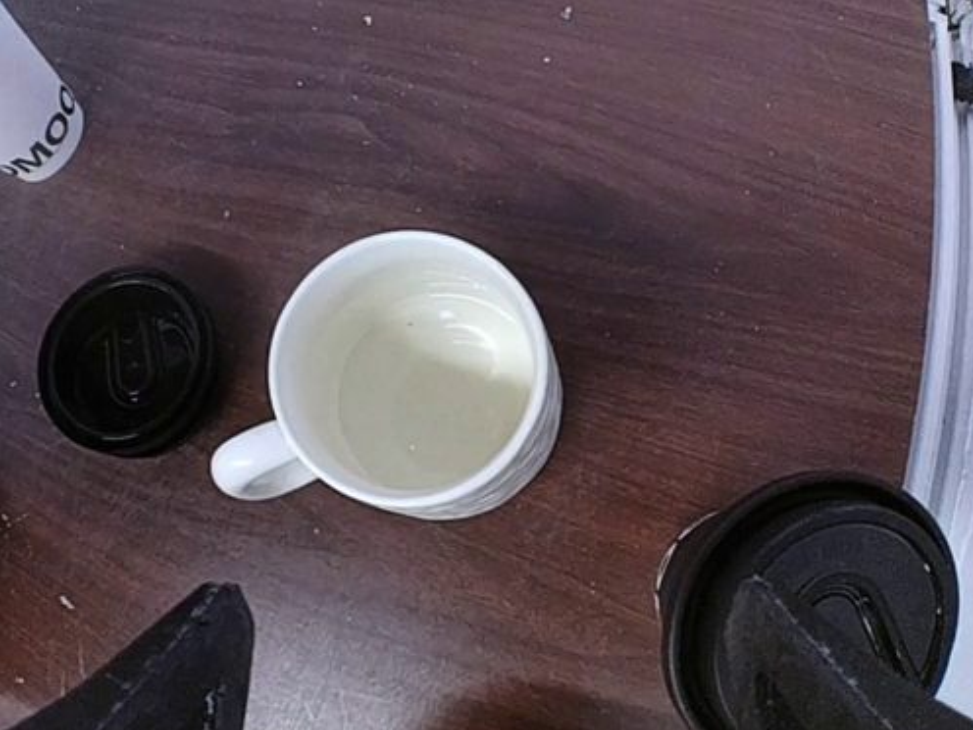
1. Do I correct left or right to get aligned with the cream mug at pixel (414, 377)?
Left.
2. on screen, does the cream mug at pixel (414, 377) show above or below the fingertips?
Above.
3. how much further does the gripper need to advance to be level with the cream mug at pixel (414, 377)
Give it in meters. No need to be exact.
0.18 meters.
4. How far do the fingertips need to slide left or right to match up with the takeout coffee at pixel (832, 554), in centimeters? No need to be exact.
Right 9 centimeters.
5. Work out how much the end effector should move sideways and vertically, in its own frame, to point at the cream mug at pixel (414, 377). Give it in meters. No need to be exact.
Left 0.03 meters, down 0.07 meters.
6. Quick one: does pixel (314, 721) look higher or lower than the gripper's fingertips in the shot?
Lower.
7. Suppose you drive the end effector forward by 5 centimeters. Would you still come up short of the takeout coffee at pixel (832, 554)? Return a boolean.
False
